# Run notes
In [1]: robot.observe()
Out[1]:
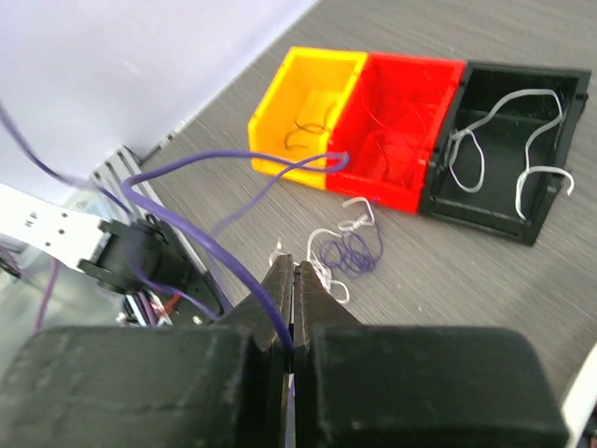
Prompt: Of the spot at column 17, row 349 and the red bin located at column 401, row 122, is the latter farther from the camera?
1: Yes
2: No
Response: 2

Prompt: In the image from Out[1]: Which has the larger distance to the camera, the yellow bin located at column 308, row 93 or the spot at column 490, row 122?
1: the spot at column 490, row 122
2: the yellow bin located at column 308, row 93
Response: 2

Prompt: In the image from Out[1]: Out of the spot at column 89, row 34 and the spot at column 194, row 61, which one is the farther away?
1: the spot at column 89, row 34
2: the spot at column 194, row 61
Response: 2

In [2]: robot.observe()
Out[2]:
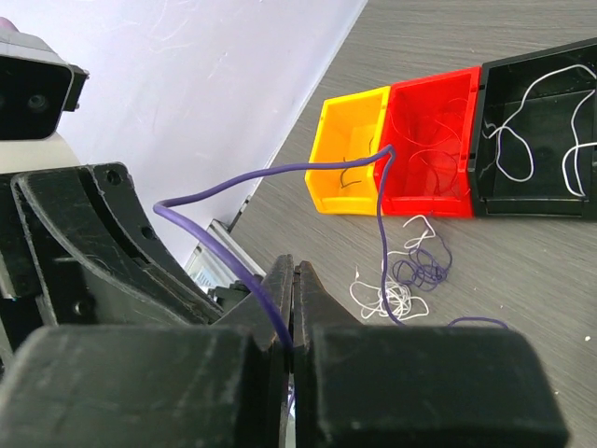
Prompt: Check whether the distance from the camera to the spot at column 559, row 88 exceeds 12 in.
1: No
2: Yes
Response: 2

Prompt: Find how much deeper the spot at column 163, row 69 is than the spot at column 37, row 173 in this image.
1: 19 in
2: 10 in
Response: 1

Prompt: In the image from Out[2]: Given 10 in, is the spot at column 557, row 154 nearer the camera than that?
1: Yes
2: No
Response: 2

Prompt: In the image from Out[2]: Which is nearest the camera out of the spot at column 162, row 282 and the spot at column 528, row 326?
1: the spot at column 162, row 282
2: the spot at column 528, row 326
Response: 1

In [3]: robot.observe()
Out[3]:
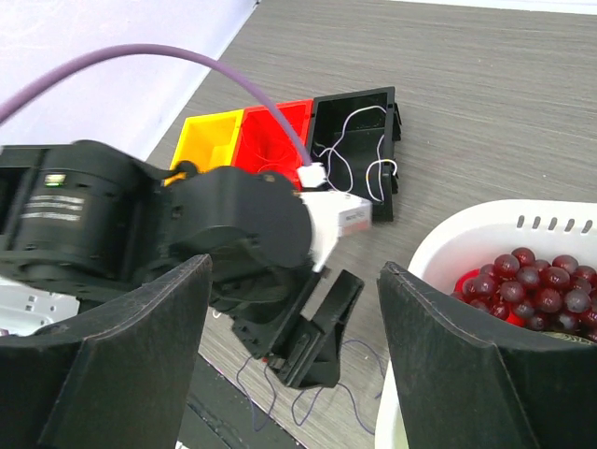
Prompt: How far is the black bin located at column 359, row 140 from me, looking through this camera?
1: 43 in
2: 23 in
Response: 2

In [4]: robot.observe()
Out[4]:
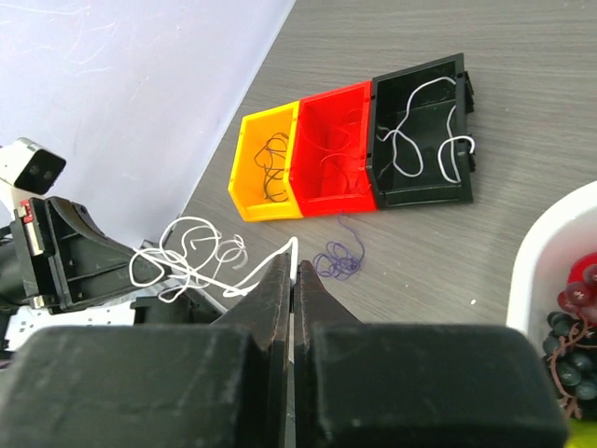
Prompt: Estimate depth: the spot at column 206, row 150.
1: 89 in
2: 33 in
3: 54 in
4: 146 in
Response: 2

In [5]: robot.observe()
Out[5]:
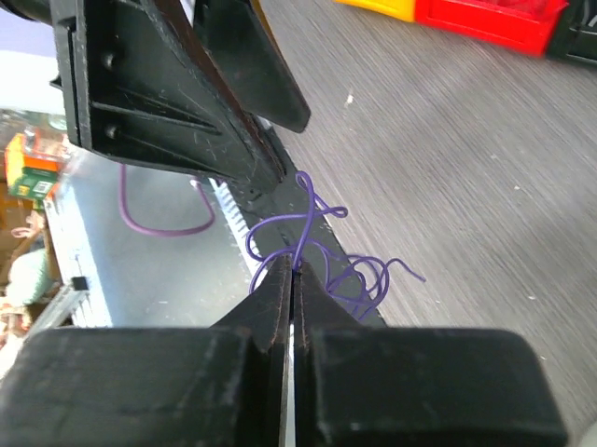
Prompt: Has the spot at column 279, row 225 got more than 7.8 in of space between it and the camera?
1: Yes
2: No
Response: 1

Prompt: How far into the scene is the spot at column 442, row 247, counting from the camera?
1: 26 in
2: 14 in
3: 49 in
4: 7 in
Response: 2

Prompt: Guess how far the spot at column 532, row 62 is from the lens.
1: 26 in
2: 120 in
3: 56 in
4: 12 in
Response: 4

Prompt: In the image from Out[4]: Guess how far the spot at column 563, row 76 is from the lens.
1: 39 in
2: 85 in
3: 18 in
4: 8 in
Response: 3

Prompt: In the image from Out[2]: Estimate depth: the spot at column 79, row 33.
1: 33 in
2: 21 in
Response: 2

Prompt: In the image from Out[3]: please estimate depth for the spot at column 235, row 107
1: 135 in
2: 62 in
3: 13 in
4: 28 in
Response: 4

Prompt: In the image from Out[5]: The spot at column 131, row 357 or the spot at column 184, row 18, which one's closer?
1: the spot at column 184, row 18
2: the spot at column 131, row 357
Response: 2

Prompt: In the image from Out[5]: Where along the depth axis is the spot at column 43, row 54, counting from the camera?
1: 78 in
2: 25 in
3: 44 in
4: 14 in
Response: 4

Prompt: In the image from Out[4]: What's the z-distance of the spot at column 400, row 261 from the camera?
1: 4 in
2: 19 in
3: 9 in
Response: 2

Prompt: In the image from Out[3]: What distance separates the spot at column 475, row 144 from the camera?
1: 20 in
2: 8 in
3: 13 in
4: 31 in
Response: 1

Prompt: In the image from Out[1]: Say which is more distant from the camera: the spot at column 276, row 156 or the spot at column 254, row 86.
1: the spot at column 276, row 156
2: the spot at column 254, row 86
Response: 2

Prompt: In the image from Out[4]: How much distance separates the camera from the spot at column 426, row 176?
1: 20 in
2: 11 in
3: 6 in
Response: 1

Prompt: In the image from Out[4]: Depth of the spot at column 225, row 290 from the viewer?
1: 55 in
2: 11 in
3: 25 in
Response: 3

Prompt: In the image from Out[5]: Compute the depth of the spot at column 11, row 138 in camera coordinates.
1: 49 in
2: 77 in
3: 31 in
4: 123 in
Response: 3

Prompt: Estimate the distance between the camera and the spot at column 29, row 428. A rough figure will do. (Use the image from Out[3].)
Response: 2 in.

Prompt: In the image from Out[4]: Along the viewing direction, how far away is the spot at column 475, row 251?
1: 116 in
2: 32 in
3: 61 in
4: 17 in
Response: 4

